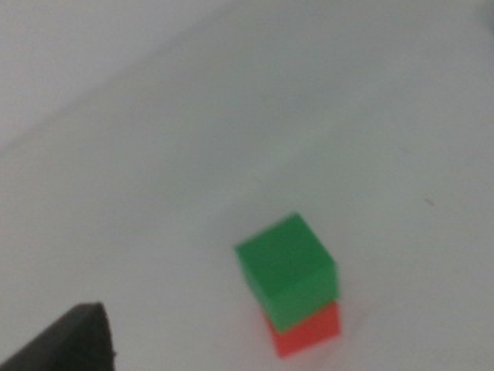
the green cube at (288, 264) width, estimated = 2.1 inches
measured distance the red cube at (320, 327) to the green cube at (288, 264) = 3.2 inches
